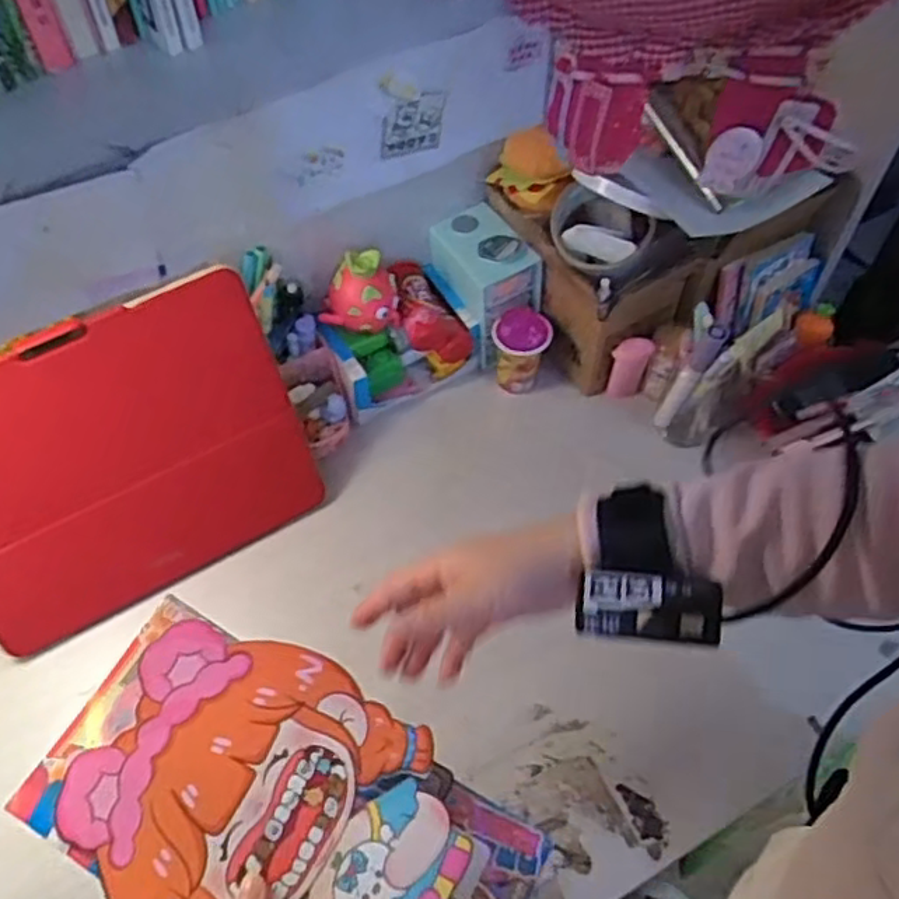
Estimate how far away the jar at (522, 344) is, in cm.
75.9
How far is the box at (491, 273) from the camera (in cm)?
76.5
